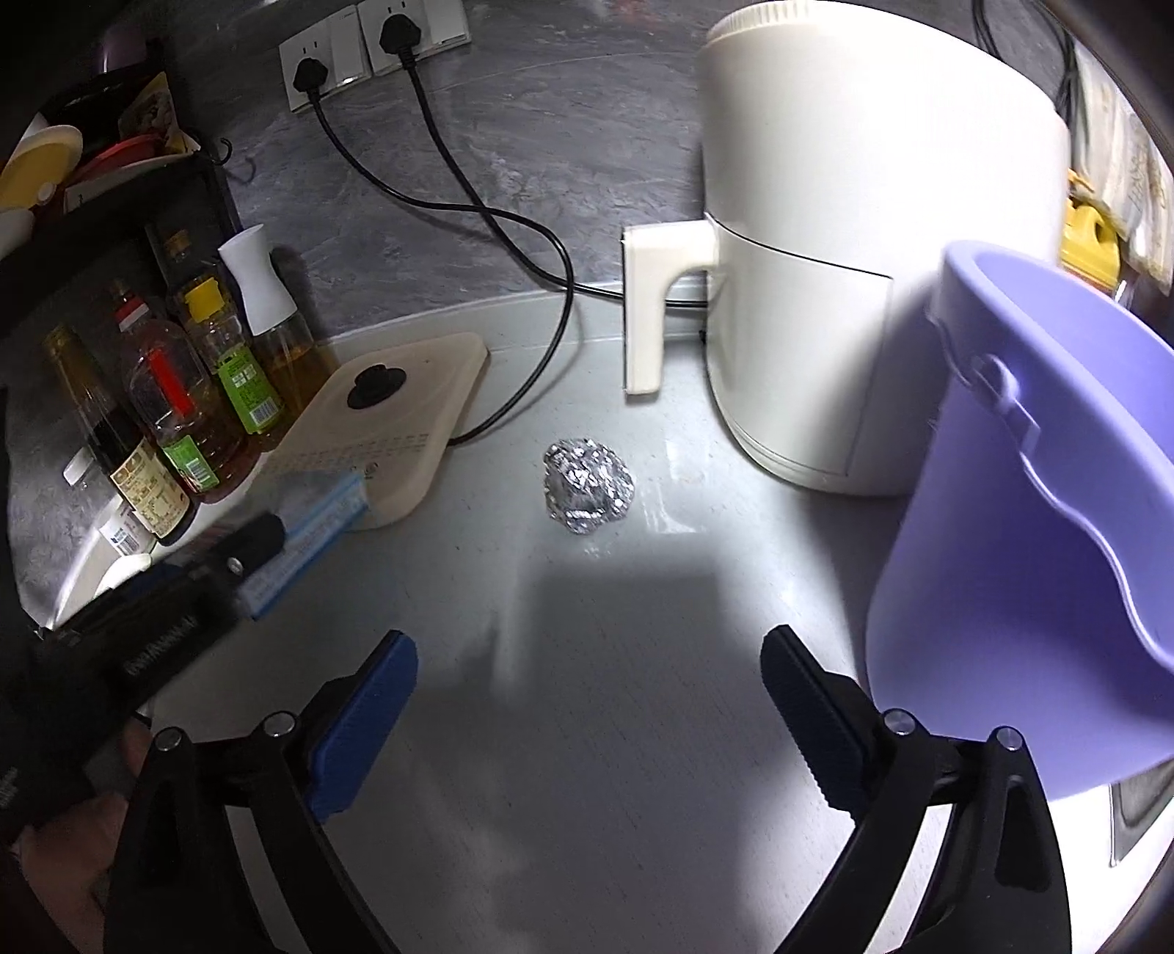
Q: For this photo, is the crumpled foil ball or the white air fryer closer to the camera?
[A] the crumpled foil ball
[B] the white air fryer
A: B
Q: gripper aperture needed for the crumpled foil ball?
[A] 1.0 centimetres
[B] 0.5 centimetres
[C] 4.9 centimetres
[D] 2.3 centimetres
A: C
